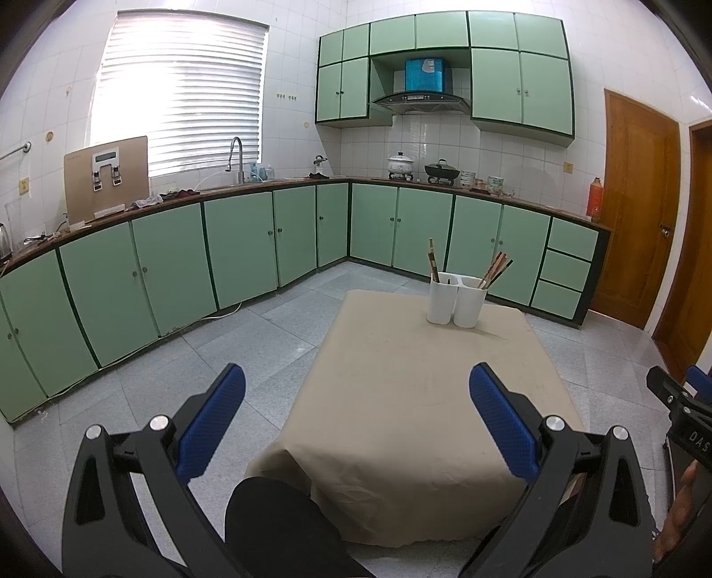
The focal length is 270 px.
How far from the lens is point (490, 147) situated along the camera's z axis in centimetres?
196.8

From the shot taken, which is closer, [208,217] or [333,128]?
[208,217]

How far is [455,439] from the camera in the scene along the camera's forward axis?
38.6cm

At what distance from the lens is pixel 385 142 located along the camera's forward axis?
8.268 feet

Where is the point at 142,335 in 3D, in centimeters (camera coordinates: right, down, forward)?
(-118.9, 24.3, 115.1)

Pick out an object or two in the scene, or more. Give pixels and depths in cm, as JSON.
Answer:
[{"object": "sink tap", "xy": [240, 159], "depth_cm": 176.5}, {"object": "white two-compartment utensil holder", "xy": [461, 300], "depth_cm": 67.5}, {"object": "beige cloth", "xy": [427, 400], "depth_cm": 47.1}]

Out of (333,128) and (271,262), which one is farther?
(333,128)

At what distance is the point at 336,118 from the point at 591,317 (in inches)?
116.78

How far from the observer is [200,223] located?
4.294 feet

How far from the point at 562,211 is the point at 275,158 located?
2.378m

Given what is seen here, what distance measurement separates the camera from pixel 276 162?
7.204ft

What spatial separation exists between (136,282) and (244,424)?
2.974 feet

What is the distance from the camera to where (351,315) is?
0.744 m

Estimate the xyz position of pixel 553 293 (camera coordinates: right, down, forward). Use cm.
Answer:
(142.1, 1.3, 161.6)

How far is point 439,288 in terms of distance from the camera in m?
0.670

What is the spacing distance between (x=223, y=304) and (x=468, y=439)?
1606mm

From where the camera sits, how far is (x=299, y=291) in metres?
2.008

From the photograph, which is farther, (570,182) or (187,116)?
(570,182)
